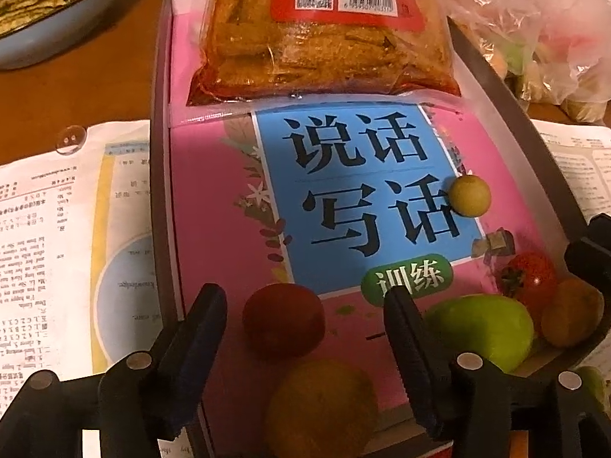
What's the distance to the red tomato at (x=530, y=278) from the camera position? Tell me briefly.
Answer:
Roughly 14.9 centimetres.
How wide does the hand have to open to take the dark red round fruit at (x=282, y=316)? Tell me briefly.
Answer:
Around 3.0 centimetres across.
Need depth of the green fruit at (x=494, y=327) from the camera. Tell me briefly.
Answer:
Around 11.3 centimetres.
